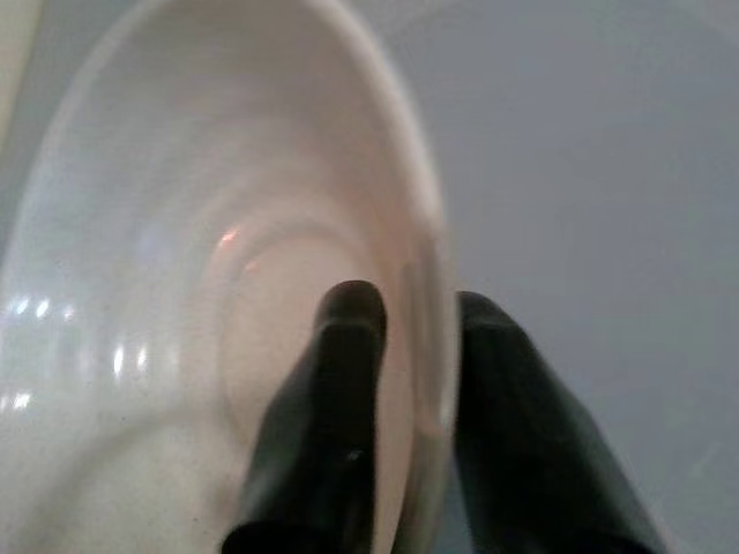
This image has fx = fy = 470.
Which of the spot at pixel (517, 372) or the spot at pixel (120, 471) is the shorter distance from the camera? the spot at pixel (517, 372)
Let me know the depth of the bowl at (172, 287). (in cm) 16.1 centimetres
please estimate depth for the spot at pixel (37, 469)
(in cm) 15.1 centimetres
Of the two, the spot at pixel (168, 58) and the spot at pixel (5, 380), which is closest to the camera? the spot at pixel (168, 58)
What's the depth of the spot at pixel (334, 262) in this frame in cm? 12.9 centimetres
Tell me the distance from the viewpoint to the spot at pixel (158, 412). (in cm) 15.8 centimetres
